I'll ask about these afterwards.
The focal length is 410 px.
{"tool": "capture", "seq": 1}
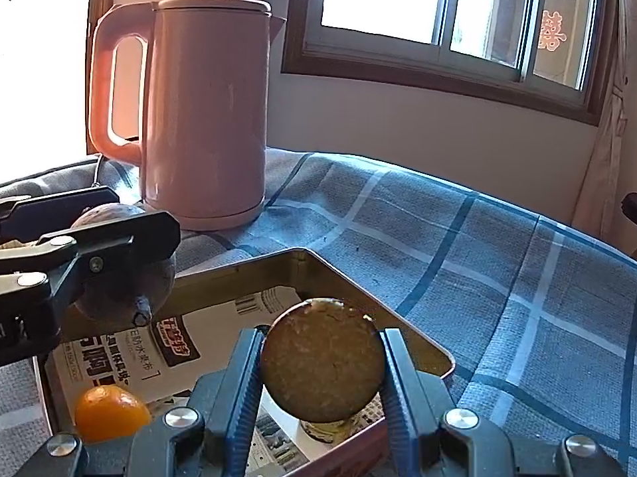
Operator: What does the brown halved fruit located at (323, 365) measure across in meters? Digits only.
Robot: 0.033
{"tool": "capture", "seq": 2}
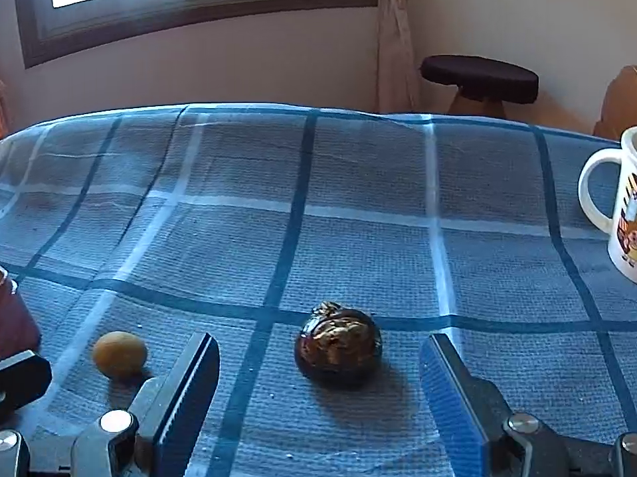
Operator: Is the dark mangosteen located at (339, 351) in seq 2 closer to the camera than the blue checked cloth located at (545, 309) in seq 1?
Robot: Yep
